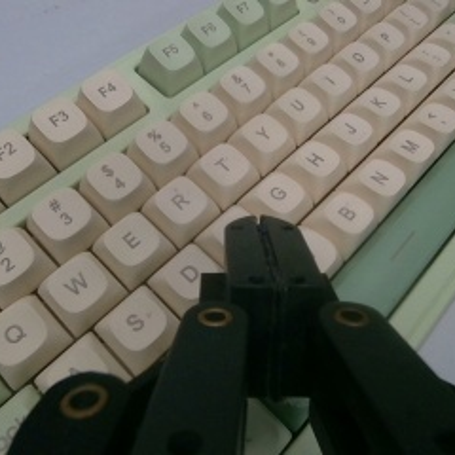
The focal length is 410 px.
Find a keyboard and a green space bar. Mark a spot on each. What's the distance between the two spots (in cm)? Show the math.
Keyboard: pixel (366, 118), depth ≈ 14.7 cm
Green space bar: pixel (374, 279), depth ≈ 11.6 cm
Difference across the image ≈ 5.5 cm
Depth difference = 14.7 - 11.6 = 3.1 cm
Distance = √(difference across the image² + depth difference²) = √(5.5² + 3.1²) = 6.3 cm
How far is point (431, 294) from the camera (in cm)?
11.9
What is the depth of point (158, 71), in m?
0.146
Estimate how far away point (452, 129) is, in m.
0.143
